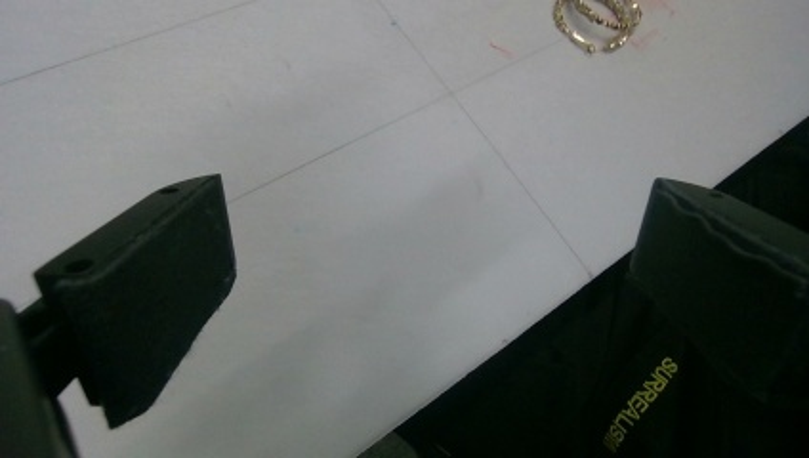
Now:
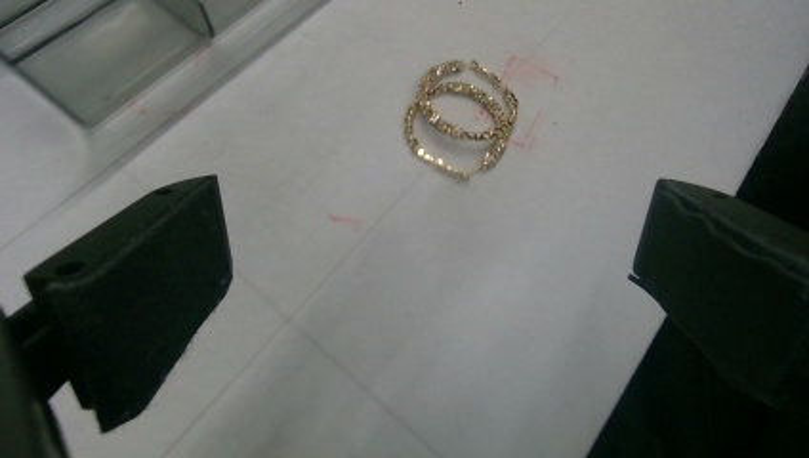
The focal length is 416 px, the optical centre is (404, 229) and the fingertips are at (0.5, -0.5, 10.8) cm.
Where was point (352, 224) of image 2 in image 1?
[505, 53]
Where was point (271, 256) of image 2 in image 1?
[446, 53]
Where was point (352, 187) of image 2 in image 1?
[509, 31]
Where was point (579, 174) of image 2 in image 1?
[675, 76]
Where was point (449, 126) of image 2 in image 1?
[588, 10]
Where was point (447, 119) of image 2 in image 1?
[588, 5]
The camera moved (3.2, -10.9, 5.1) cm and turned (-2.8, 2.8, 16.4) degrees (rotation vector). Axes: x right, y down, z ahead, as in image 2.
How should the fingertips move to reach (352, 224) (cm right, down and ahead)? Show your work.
Match in image 1: (505, 53)
Lens distortion: small
Corrected for the turn = (505, 53) rotated by (2.8, -2.8, -16.4) degrees = (429, 11)
Disparity in y = 11 - 224 = -213 px
Pixels from centre = 11 - 229 = -218 px
Depth = (focal length · move down - pixels from centre · move ahead) / disparity = (416 · (-10.9) - (-218) · 5.1) / (-213) = (-4534.4 - (-1111.8)) / (-213) = -3422.6 / (-213) = 16.1 cm
Right of the camera = (x - centre x) · depth / focal length = (352 - 404) · 16.1 / 416 = -2.0 cm
Down from the camera = (y - centre y) · depth / focal length = (224 - 229) · 16.1 / 416 = -0.2 cm
Offset = (right, down, depth) - fingertips = (-2.0, -0.2, 16.1) - (0.5, -0.5, 10.8) = (-2.5, 0.3, 5.3) cm
Between the fingers? no
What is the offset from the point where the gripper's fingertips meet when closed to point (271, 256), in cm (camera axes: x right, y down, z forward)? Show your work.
Match in image 1: (446, 53)
Lens distortion: small
Corrected for the turn = (446, 53) rotated by (2.8, -2.8, -16.4) degrees = (371, 27)
Disparity in y = 27 - 256 = -229 px
Pixels from centre = 27 - 229 = -202 px
Depth = (focal length · move down - pixels from centre · move ahead) / disparity = (416 · (-10.9) - (-202) · 5.1) / (-229) = (-4534.4 - (-1030.2)) / (-229) = -3504.2 / (-229) = 15.3 cm
Right of the camera = (x - centre x) · depth / focal length = (271 - 404) · 15.3 / 416 = -4.9 cm
Down from the camera = (y - centre y) · depth / focal length = (256 - 229) · 15.3 / 416 = 1.0 cm
Offset = (right, down, depth) - fingertips = (-4.9, 1.0, 15.3) - (0.5, -0.5, 10.8) = (-5.4, 1.5, 4.5) cm
Between the fingers? no
